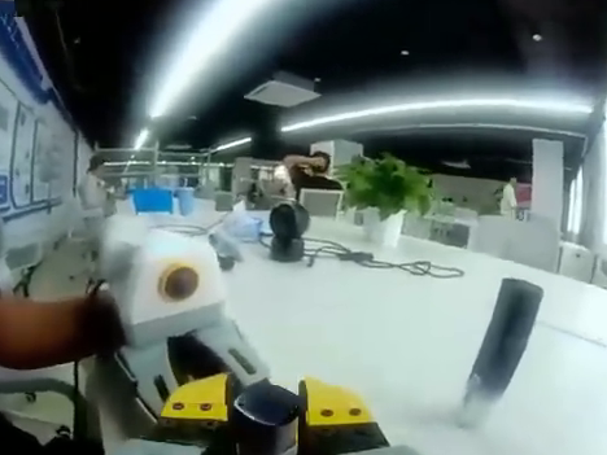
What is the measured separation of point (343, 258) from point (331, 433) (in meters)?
0.645

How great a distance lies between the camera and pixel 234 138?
5.307 meters

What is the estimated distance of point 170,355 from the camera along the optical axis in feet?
0.483

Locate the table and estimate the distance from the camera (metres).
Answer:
(367, 319), 0.365 metres

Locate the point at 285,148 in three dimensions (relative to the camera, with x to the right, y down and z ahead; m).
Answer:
(-0.349, -1.686, 5.666)

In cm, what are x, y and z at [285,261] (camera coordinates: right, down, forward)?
(-4.1, 7.9, 64.0)

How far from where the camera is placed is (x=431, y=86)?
10.310 ft

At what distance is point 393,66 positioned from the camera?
9.503 ft

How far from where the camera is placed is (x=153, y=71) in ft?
9.784

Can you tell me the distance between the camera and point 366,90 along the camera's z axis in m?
3.658

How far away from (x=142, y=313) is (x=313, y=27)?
10.174 feet

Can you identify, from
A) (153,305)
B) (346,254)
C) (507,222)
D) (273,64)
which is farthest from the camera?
(273,64)

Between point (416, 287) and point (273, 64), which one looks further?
point (273, 64)

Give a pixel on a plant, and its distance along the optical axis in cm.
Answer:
[385, 183], 87.2 cm

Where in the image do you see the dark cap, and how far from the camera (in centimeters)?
(265, 407), 8.6 centimeters

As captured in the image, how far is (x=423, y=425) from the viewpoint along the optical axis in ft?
0.533

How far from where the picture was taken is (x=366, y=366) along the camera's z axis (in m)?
0.252

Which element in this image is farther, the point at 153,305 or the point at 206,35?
the point at 206,35

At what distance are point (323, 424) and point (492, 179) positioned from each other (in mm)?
5575

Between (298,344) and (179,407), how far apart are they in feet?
0.775
